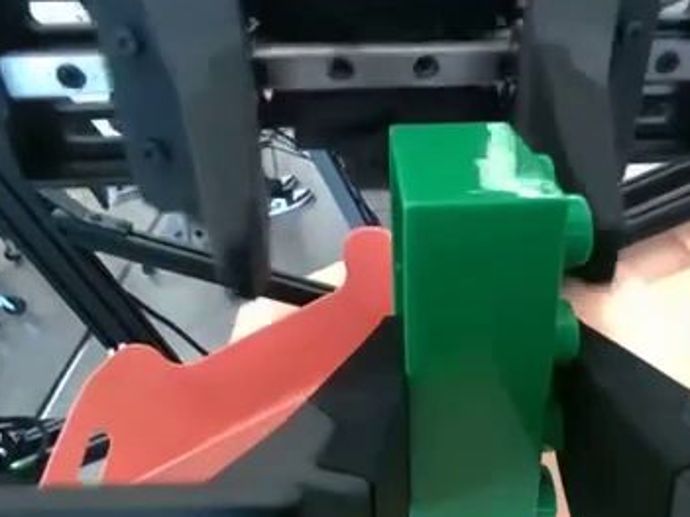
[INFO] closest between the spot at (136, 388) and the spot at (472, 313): The spot at (472, 313).
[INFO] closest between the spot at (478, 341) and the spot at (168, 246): The spot at (478, 341).
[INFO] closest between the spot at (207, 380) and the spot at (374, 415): The spot at (374, 415).
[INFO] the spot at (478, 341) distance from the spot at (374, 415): 20 millimetres.
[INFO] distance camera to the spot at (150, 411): 549 millimetres.
